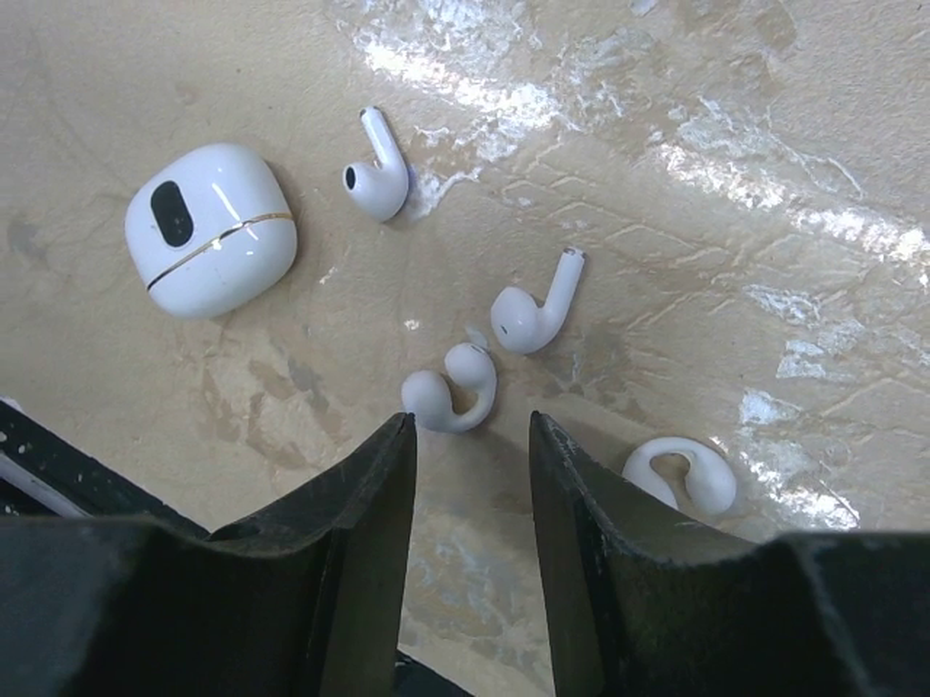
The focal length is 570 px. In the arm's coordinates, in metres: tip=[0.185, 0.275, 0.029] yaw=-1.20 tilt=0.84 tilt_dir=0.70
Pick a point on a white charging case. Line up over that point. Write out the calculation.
White charging case: pixel (211, 233)
Where the gripper would land: (492, 413)
Error right in the picture ≈ -0.074 m
Error up in the picture ≈ 0.051 m
Picture right, in the arm's axes = (cos(yaw), sin(yaw)) = (cos(-1.20), sin(-1.20)) = (0.362, -0.932)
Picture up, in the arm's axes = (-sin(yaw), cos(yaw)) = (0.932, 0.362)
Move = error right · picture right + error up · picture up = -0.074 · (0.362, -0.932) + 0.051 · (0.932, 0.362) = (0.021, 0.087) m
New position = tip + move = (0.185, 0.275) + (0.021, 0.087) = (0.206, 0.362) m
Distance to move = √(0.021² + 0.087²) = 0.089 m
Lined up already (within 0.02 m)? 0.089 ≥ 0.02, so no
